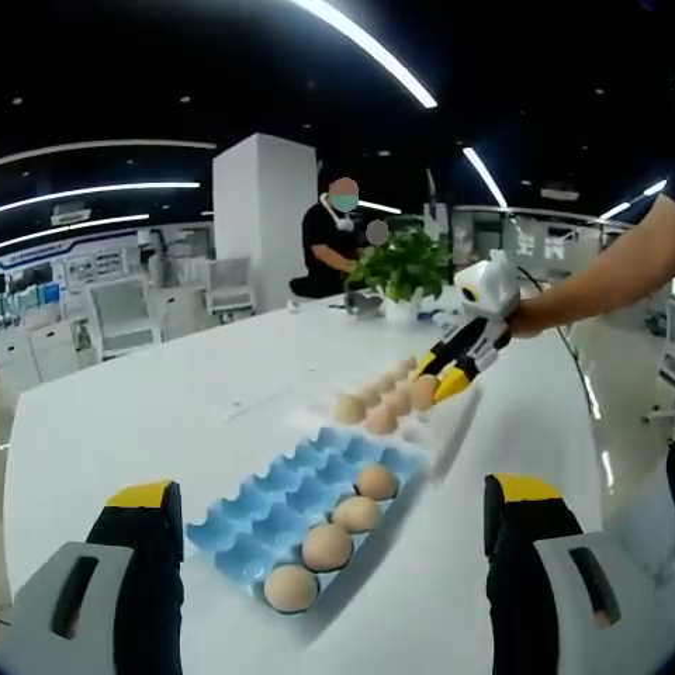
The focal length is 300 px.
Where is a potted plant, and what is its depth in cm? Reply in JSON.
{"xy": [407, 267], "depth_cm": 89.4}
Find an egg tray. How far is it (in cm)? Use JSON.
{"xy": [253, 533], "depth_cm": 22.1}
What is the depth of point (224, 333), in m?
0.972
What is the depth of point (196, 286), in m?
2.826
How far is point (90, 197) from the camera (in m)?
3.851
